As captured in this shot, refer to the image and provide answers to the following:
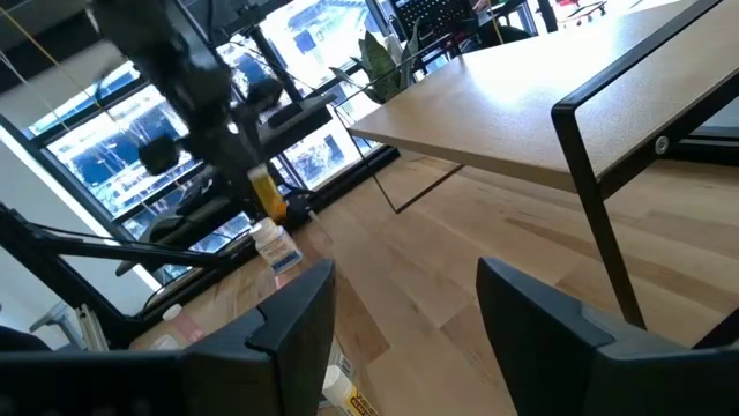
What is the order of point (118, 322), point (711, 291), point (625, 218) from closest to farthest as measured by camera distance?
point (711, 291) → point (625, 218) → point (118, 322)

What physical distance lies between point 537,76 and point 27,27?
11.978 ft

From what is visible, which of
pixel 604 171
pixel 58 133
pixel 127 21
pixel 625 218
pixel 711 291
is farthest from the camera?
pixel 58 133

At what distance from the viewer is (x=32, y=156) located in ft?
9.054

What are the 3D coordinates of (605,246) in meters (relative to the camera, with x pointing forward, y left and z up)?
(0.163, -0.100, -0.017)

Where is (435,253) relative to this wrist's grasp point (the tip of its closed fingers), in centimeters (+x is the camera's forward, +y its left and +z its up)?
(31.7, -5.6, -3.4)

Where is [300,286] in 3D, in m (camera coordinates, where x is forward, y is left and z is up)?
(0.085, 0.017, -0.018)

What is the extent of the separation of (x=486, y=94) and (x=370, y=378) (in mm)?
262

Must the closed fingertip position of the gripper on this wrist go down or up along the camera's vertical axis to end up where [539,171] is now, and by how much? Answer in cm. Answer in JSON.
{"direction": "up", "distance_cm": 3.6}

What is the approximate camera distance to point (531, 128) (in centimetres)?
21.7

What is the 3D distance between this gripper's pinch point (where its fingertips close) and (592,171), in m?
0.096

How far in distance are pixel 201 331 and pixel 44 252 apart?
305 mm

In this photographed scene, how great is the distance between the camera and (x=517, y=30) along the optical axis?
117.02 inches

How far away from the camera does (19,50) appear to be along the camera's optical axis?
262.6 cm

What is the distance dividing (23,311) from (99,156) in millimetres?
1325

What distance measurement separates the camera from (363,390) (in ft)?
1.037

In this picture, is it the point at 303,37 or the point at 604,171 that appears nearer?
the point at 604,171

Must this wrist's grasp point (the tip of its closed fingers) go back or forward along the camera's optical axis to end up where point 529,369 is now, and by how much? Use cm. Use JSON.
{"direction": "back", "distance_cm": 3.2}

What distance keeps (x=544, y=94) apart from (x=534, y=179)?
0.313 ft

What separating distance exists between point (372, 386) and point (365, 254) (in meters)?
0.211

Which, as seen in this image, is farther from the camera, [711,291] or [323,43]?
[323,43]

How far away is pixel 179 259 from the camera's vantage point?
0.697 meters

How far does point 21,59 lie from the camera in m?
2.642

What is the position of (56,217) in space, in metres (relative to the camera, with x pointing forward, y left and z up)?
(2.789, 2.423, -0.079)

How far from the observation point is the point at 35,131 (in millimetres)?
2748

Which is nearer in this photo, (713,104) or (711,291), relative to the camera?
(713,104)

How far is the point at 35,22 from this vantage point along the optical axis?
8.565 ft
